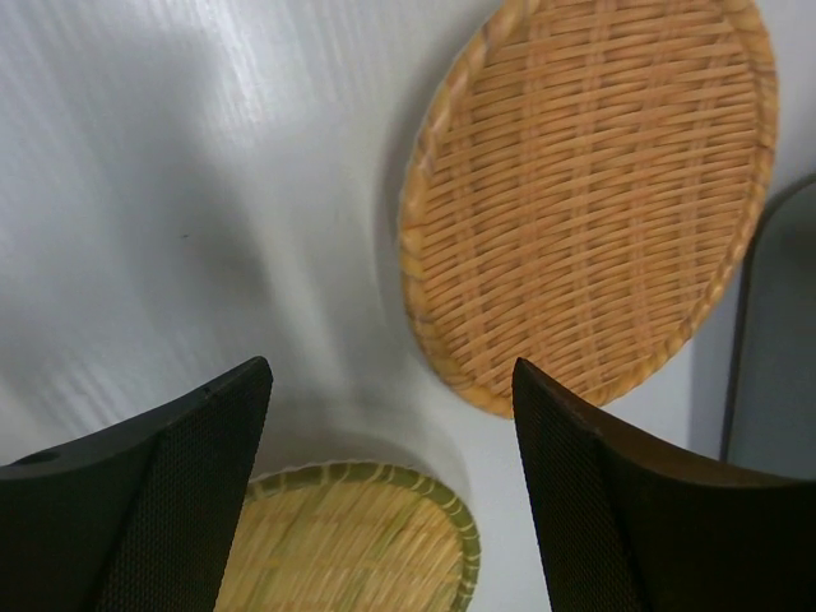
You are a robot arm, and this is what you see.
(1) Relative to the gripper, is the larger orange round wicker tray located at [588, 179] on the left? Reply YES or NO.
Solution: NO
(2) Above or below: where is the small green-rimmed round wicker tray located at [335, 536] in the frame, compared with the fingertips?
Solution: below
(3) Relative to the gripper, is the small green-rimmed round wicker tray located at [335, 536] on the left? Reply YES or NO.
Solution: YES
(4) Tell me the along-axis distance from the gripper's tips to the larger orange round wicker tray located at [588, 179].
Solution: 7.6 centimeters
